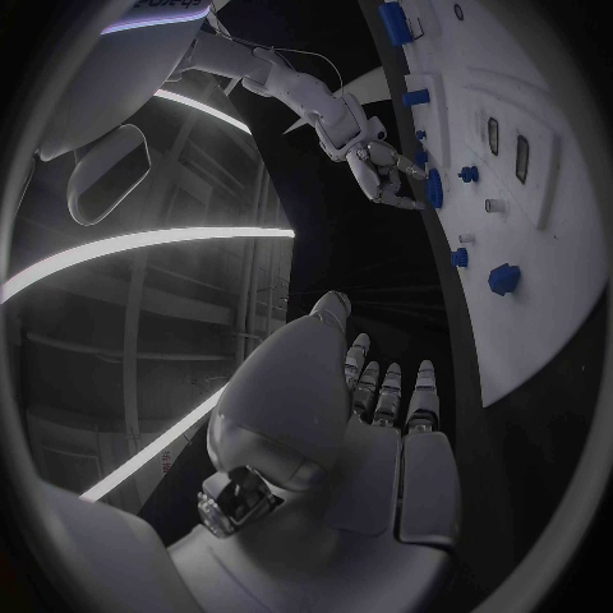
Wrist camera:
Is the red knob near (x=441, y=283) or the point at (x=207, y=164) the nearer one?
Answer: There isn't a red knob in this view.
